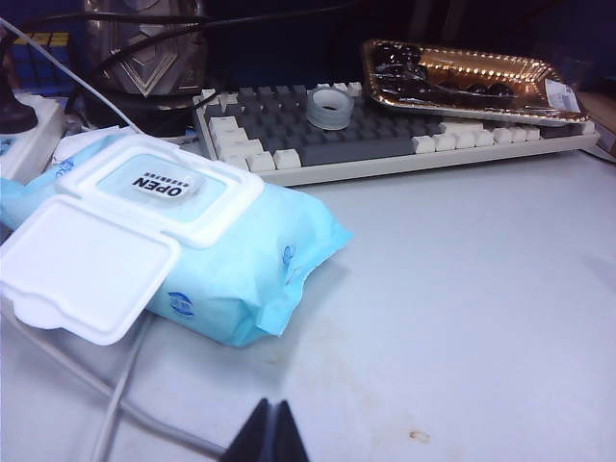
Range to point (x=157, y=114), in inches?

approx. 18.2 inches

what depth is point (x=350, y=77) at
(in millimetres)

approx. 615 millimetres

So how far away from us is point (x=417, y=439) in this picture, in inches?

approx. 9.0 inches

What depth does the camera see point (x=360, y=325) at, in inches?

approx. 11.3 inches

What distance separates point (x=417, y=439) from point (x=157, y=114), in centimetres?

approx. 39.5 centimetres

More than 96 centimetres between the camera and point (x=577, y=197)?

no

